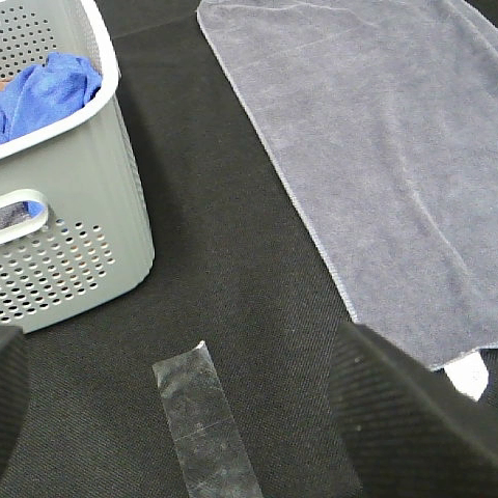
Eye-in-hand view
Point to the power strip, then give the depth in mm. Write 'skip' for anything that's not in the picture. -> skip
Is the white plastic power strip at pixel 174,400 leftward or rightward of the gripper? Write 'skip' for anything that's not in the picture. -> skip
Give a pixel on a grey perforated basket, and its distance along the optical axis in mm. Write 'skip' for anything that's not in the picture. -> 55,198, 327 mm
